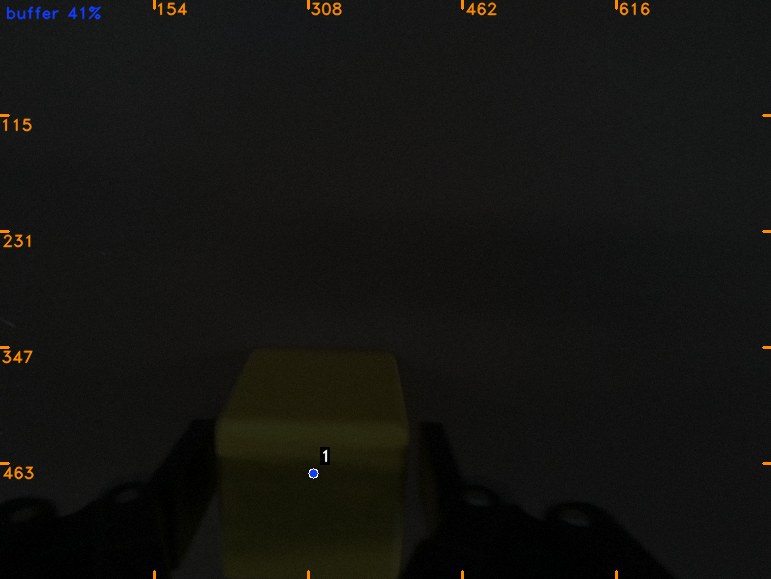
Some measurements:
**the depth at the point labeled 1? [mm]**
132

